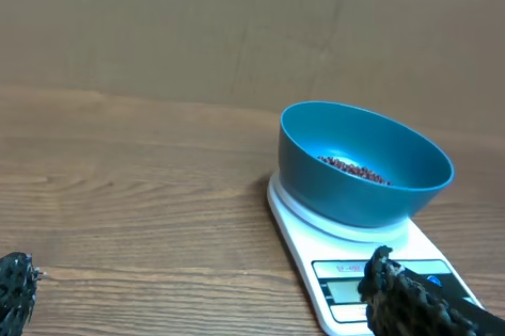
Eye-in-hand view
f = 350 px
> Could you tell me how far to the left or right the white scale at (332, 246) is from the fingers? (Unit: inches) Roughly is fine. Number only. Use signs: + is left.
-5
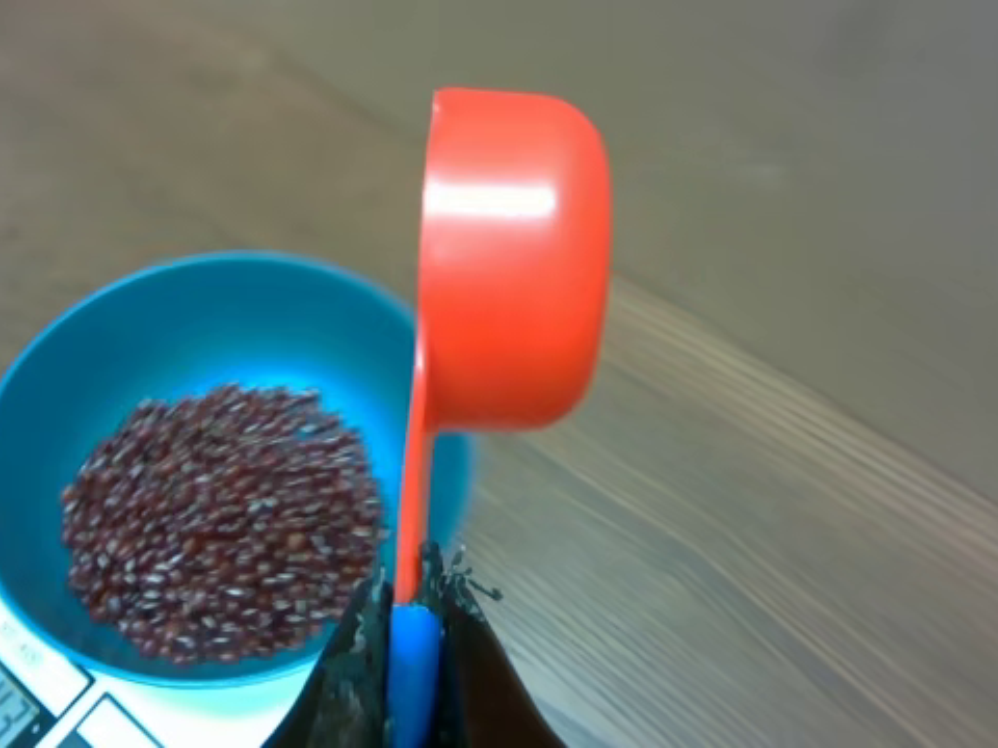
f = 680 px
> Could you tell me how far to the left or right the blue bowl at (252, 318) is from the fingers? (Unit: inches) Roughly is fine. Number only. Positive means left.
+3
